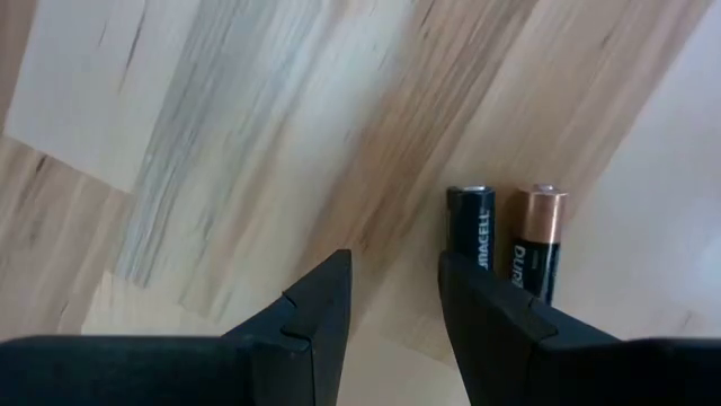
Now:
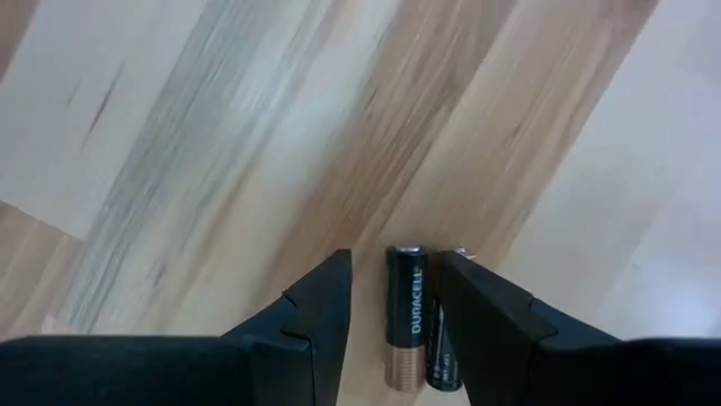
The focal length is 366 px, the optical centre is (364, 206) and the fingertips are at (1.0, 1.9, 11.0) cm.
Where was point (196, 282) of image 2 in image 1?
[247, 230]
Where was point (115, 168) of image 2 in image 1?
[153, 113]
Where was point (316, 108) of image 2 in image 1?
[362, 31]
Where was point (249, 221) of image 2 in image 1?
[297, 164]
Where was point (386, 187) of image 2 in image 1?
[448, 118]
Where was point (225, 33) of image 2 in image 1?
out of view
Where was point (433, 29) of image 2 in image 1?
out of view
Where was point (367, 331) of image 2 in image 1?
[426, 269]
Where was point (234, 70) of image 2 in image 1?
out of view
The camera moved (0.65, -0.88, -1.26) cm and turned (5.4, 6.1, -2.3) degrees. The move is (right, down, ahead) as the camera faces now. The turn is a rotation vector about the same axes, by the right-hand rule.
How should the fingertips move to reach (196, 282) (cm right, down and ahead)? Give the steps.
Same point in image 1: (247, 230)
Lens distortion: small
Without the rotation = (247, 230) rotated by (-5.4, -6.1, 2.3) degrees = (199, 261)
Disparity in y = 261 − 282 = -21 px
Pixels from centre = 261 − 206 = 55 px
Depth = (focal length × move down − pixels from centre × move ahead) / disparity = (366 × (-0.88) − 55 × (-1.26)) / (-21) = (-322.08 − (-69.3)) / (-21) = -252.78 / (-21) = 12.0 cm
Right of the camera = (x − centre x) × depth / focal length = (196 − 364) × 12.0 / 366 = -5.5 cm
Down from the camera = (y − centre y) × depth / focal length = (282 − 206) × 12.0 / 366 = 2.5 cm
Offset = (right, down, depth) − fingertips = (-5.5, 2.5, 12.0) − (1.0, 1.9, 11.0) = (-6.5, 0.6, 1.0) cm
Between the fingers? no
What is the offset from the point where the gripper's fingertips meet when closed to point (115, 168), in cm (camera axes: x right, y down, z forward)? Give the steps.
Same point in image 1: (153, 113)
Lens distortion: small
Without the rotation = (153, 113) rotated by (-5.4, -6.1, 2.3) degrees = (106, 134)
Disparity in y = 134 − 168 = -34 px
Pixels from centre = 134 − 206 = -72 px
Depth = (focal length × move down − pixels from centre × move ahead) / disparity = (366 × (-0.88) − (-72) × (-1.26)) / (-34) = (-322.08 − 90.72) / (-34) = -412.8 / (-34) = 12.1 cm
Right of the camera = (x − centre x) × depth / focal length = (115 − 364) × 12.1 / 366 = -8.2 cm
Down from the camera = (y − centre y) × depth / focal length = (168 − 206) × 12.1 / 366 = -1.3 cm
Offset = (right, down, depth) − fingertips = (-8.2, -1.3, 12.1) − (1.0, 1.9, 11.0) = (-9.2, -3.2, 1.1) cm
Between the fingers? no
